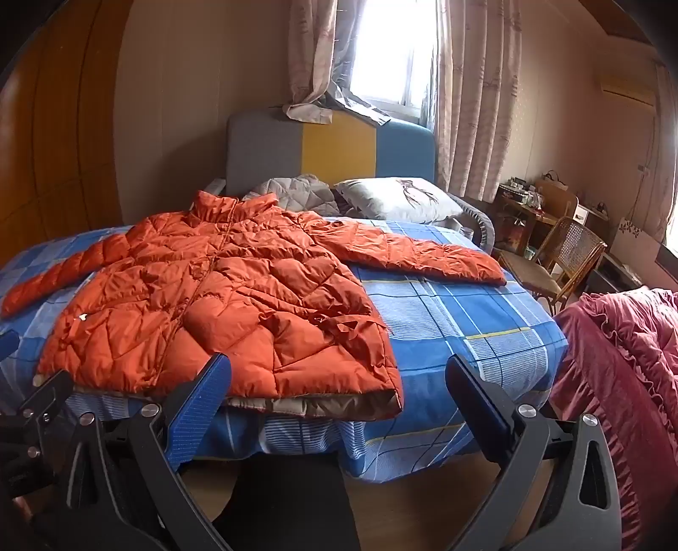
Prompt: How much extra distance from the camera does the blue checked sheet at (458,322) have compared with point (407,404)?
Response: Roughly 10.9cm

Prompt: How much extra distance from the camera does point (366,138) have compared with the white pillow at (398,199)?
Response: Roughly 22.1cm

Prompt: How much extra distance from the camera does point (227,152) have compared with point (198,350)?
Response: Roughly 84.8cm

Prompt: How much extra distance from the camera does point (533,211) have compared with point (237,340)?
Response: Roughly 111.5cm

